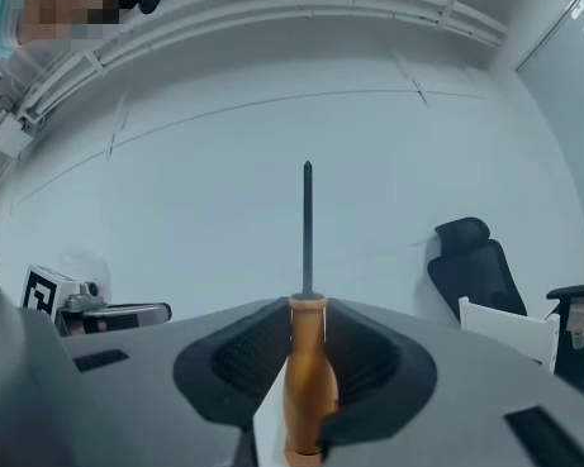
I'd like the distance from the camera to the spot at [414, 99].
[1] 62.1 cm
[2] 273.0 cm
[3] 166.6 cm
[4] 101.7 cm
4
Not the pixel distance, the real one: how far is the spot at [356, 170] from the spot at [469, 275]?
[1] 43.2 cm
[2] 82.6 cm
2
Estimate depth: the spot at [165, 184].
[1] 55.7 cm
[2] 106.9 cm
2
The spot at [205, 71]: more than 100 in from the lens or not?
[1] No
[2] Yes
1
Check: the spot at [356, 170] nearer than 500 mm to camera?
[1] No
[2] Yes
1
